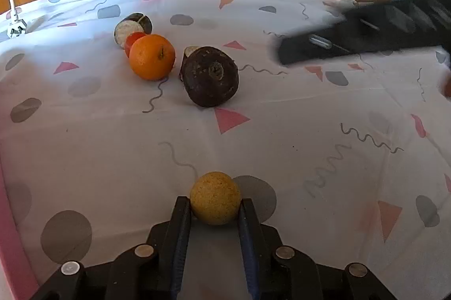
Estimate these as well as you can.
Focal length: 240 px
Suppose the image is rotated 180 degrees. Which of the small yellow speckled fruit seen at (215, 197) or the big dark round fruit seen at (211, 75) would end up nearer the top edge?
the small yellow speckled fruit
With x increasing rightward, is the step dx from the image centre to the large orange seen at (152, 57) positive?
no
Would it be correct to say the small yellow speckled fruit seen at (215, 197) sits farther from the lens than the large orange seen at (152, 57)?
no
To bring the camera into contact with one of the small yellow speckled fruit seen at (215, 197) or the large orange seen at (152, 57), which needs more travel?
the large orange
